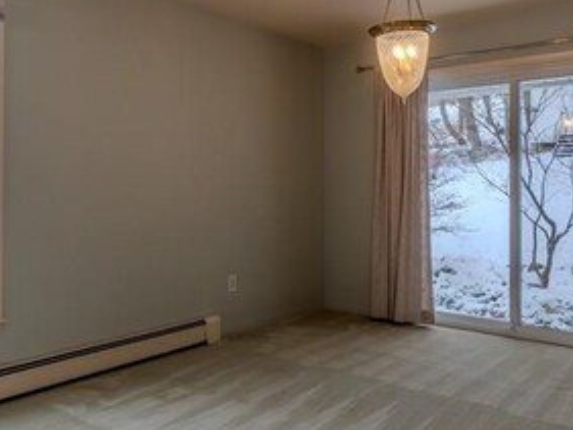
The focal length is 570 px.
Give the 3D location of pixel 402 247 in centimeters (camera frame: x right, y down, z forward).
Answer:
(92, 25, 462)

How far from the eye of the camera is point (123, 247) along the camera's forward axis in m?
3.61

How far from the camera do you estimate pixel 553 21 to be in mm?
3970

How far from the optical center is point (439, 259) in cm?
470

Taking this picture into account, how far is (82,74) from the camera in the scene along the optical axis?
331 cm

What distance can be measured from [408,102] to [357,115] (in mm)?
562

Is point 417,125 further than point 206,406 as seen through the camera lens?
Yes

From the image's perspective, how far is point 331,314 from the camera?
16.5ft

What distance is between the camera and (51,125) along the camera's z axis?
318cm

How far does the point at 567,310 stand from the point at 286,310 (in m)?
2.13

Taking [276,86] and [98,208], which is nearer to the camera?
[98,208]

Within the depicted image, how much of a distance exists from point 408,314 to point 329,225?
3.63ft

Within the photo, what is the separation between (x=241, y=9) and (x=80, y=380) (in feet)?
8.75

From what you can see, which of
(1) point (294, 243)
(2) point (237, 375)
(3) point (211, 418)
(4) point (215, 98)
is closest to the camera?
(3) point (211, 418)

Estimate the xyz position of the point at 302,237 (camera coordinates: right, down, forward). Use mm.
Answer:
(136, 184, 5063)

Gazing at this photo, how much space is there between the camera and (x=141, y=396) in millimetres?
3109

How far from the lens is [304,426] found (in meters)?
2.76

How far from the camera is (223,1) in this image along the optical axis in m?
3.85

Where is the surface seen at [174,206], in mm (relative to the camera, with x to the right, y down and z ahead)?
(-776, -65, 3939)

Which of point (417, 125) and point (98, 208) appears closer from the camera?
point (98, 208)

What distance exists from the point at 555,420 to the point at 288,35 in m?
3.39

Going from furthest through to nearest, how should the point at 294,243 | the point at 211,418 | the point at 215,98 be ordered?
the point at 294,243 > the point at 215,98 > the point at 211,418

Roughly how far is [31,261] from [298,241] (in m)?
2.41
